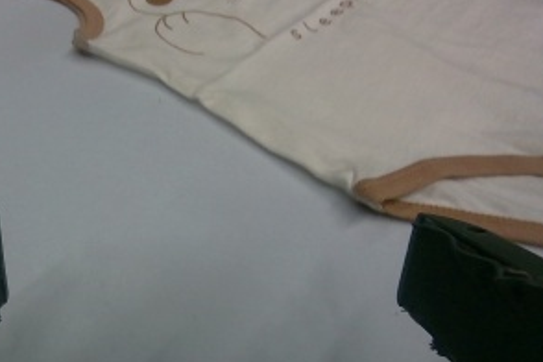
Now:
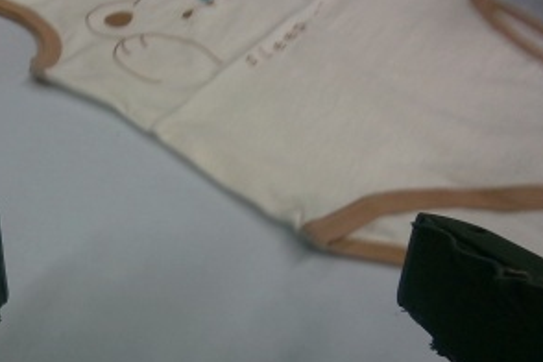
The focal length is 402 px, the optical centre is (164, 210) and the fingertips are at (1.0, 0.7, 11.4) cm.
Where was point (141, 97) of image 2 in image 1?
[184, 67]
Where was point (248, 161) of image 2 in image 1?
[295, 126]
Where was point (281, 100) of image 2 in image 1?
[328, 70]
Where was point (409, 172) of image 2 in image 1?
[470, 139]
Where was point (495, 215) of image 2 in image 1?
out of view
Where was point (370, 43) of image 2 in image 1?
[423, 17]
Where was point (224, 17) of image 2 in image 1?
out of view
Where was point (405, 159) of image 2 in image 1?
[465, 127]
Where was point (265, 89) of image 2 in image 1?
[311, 60]
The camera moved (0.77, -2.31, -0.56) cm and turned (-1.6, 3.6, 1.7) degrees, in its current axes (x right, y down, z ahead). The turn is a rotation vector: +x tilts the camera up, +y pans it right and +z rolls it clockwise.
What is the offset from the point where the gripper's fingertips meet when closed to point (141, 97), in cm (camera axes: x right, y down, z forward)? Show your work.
Same point in image 1: (184, 67)
Lens distortion: small
With the camera's turn undone = (184, 67) rotated by (1.6, -3.6, -1.7) degrees = (154, 54)
Disparity in y = 54 − 97 = -43 px
Pixels from centre = 54 − 210 = -156 px
Depth = (focal length × move down − pixels from centre × move ahead) / disparity = (402 × (-2.31) − (-156) × (-0.56)) / (-43) = (-928.62 − 87.36) / (-43) = -1015.98 / (-43) = 23.6 cm
Right of the camera = (x − centre x) × depth / focal length = (141 − 164) × 23.6 / 402 = -1.4 cm
Down from the camera = (y − centre y) × depth / focal length = (97 − 210) × 23.6 / 402 = -6.6 cm
From the fingertips = (right, down, depth) − fingertips = (-1.4, -6.6, 23.6) − (1.0, 0.7, 11.4) = (-2.4, -7.3, 12.2) cm
If I closed now, would that point be between the fingertips? no
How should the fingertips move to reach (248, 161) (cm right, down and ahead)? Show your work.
Same point in image 1: (295, 126)
Lens distortion: small
With the camera's turn undone = (295, 126) rotated by (1.6, -3.6, -1.7) degrees = (266, 112)
Disparity in y = 112 − 161 = -49 px
Pixels from centre = 112 − 210 = -98 px
Depth = (focal length × move down − pixels from centre × move ahead) / disparity = (402 × (-2.31) − (-98) × (-0.56)) / (-49) = (-928.62 − 54.88) / (-49) = -983.5 / (-49) = 20.1 cm
Right of the camera = (x − centre x) × depth / focal length = (248 − 164) × 20.1 / 402 = 4.2 cm
Down from the camera = (y − centre y) × depth / focal length = (161 − 210) × 20.1 / 402 = -2.5 cm
From the fingertips = (right, down, depth) − fingertips = (4.2, -2.5, 20.1) − (1.0, 0.7, 11.4) = (3.2, -3.2, 8.7) cm
If I closed now, would that point be between the fingertips? no
